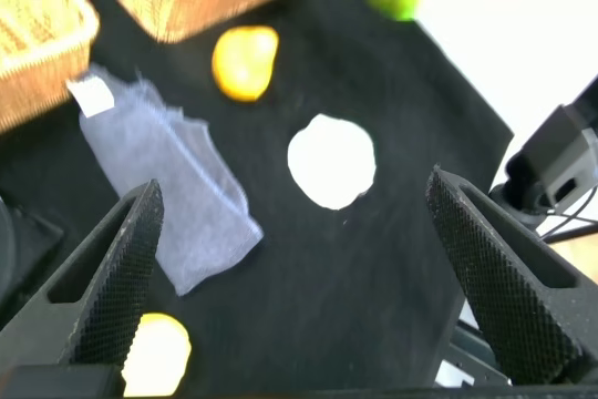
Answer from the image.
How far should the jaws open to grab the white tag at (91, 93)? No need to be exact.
about 1 inch
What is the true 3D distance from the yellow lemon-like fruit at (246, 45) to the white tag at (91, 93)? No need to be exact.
about 6 inches
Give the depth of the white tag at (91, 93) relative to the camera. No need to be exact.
about 12 inches
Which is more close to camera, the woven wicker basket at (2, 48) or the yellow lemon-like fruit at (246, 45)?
the woven wicker basket
